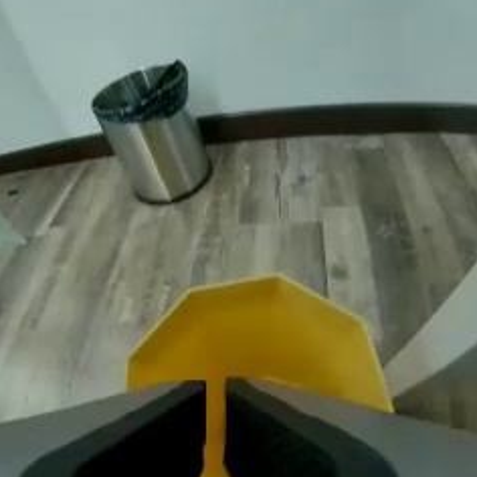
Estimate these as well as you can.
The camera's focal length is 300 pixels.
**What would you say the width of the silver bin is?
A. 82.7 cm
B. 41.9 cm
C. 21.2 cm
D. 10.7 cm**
C

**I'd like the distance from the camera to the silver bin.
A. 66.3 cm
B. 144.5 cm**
A

